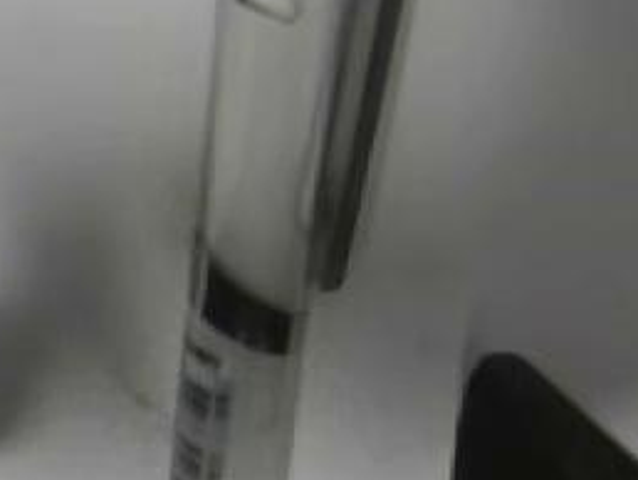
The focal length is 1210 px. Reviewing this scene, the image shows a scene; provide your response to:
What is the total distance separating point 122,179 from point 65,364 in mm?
22

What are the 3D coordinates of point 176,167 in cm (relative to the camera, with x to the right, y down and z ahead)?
(-1.3, -0.7, 11.0)

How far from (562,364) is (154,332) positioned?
0.132 ft

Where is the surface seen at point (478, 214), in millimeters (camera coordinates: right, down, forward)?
(15, -2, 114)

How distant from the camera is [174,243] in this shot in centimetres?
11.4

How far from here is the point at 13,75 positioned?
10.5 cm

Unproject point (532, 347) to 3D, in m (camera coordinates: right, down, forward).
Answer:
(0.021, 0.010, 0.121)

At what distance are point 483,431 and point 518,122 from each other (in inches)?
1.09

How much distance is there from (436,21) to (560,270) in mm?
28

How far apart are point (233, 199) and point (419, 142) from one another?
0.018 m

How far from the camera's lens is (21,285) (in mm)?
116

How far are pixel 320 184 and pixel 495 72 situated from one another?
0.059 feet

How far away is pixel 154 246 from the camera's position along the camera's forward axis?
11.4 centimetres

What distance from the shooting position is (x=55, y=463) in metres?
0.127

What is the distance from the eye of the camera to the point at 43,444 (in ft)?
0.413

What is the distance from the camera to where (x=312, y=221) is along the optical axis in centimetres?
10.9

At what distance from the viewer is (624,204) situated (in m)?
0.114

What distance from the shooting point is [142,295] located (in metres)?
0.117
